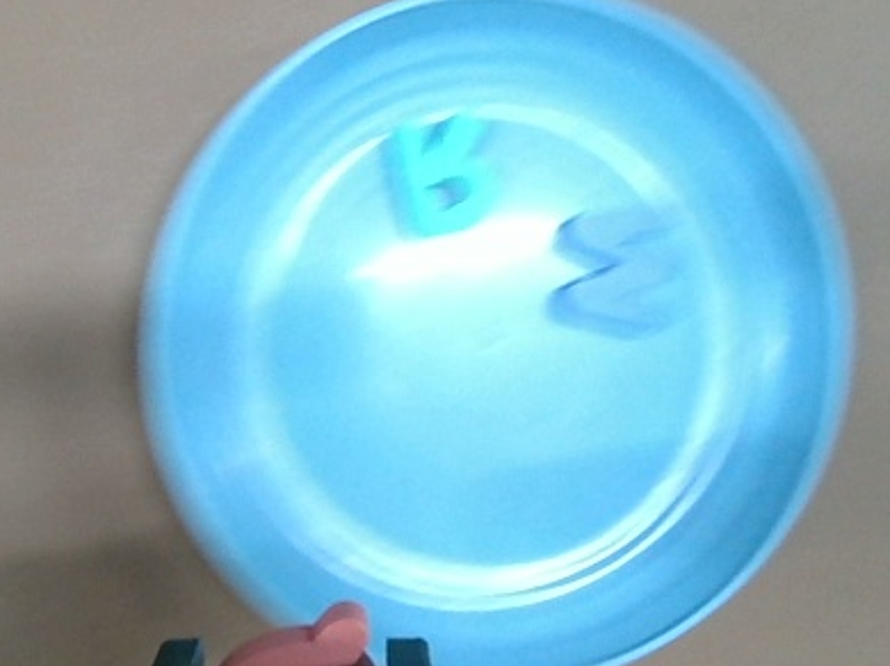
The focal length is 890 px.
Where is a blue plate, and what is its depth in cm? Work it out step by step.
Location: (500, 322)
Edges: (173, 203), (827, 456)
Apparent span = √((827 − 173)² + (456 − 203)²) = 701 px
Real span ≈ 19.6 cm
Distance = focal length × real span ÷ apparent span = 890 × 19.6 ÷ 701 = 24.9 cm
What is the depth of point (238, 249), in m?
0.248
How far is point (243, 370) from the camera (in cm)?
25.2
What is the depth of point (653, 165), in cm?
25.8
